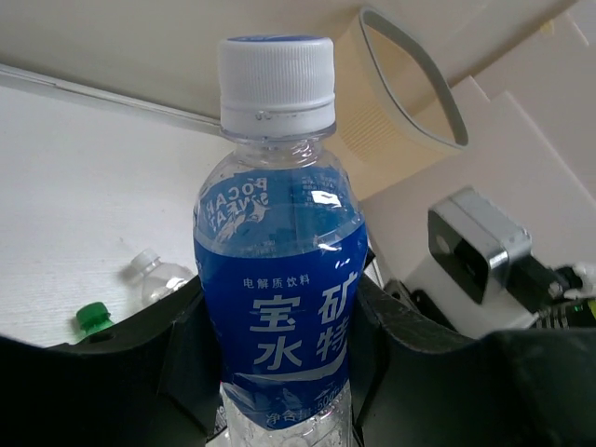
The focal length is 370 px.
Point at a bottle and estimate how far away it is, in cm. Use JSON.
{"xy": [282, 242], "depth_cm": 8.6}
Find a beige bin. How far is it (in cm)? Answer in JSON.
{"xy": [400, 123], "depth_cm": 49.5}
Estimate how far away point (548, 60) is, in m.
0.680
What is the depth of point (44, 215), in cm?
43.0
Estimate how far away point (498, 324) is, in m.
0.187
